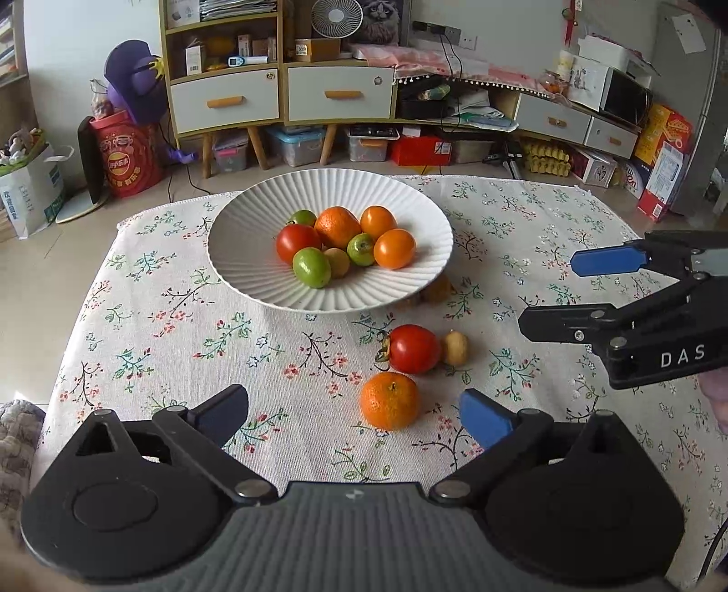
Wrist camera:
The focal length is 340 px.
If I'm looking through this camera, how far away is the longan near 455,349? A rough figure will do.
0.22 m
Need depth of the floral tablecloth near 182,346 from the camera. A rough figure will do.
0.24 m
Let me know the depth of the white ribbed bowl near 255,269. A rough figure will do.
0.26 m
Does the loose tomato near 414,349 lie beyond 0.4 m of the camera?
no
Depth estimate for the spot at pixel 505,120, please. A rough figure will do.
1.09 m
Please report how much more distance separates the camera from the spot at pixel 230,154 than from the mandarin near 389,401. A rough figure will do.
0.88 m
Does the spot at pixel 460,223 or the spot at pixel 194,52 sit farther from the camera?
the spot at pixel 194,52
